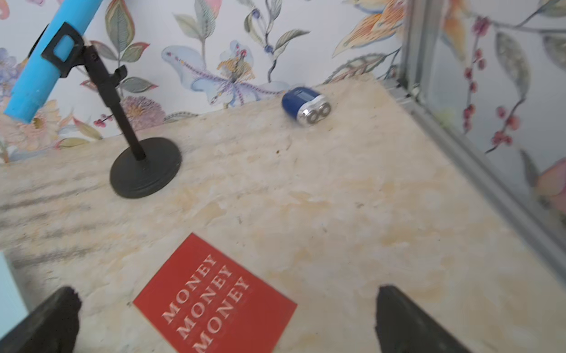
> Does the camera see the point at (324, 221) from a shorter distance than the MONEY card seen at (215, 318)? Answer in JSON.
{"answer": false}
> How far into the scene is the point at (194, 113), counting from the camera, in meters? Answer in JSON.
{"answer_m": 0.525}
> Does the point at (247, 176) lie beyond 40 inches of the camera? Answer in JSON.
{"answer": false}
